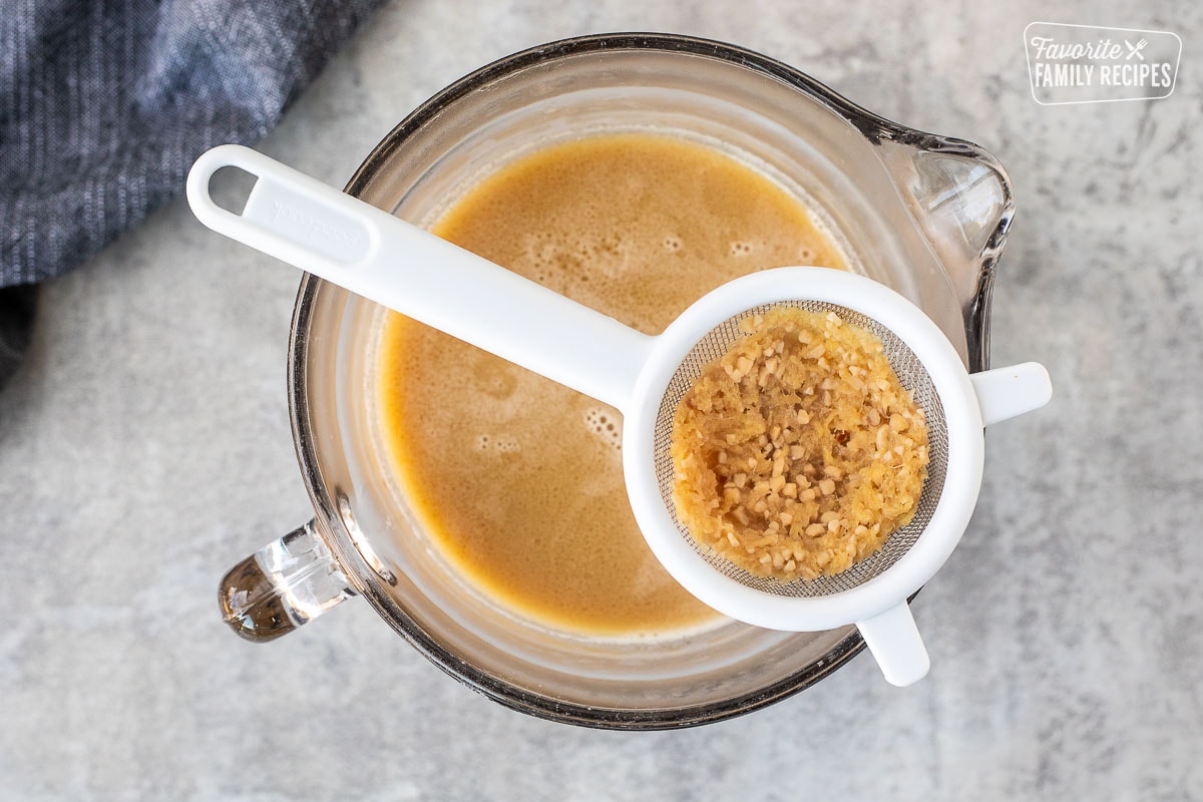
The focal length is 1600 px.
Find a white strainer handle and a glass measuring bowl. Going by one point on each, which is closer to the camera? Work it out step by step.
White strainer handle: at (422, 275), depth ≈ 40.5 cm
Glass measuring bowl: at (444, 155), depth ≈ 47.0 cm
Comparison: 40.5 < 47.0
Closer: white strainer handle
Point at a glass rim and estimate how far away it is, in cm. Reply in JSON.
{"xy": [307, 436], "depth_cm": 45.0}
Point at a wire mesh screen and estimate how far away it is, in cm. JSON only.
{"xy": [906, 378], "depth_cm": 42.5}
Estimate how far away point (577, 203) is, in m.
0.47
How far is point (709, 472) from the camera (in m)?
0.42
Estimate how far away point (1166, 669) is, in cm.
52.1
